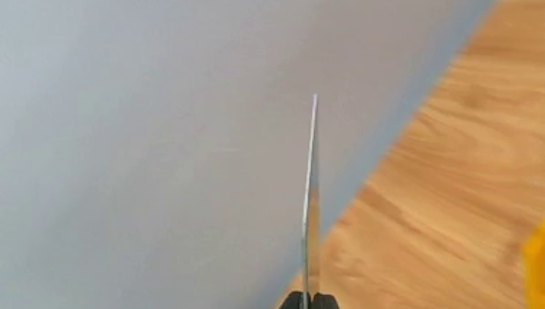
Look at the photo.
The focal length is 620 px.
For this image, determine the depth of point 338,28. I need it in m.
0.858
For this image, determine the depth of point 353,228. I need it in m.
0.825
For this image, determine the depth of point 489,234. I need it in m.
0.613
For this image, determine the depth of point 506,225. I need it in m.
0.600
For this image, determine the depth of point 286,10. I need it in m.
0.834
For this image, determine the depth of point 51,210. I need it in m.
0.798
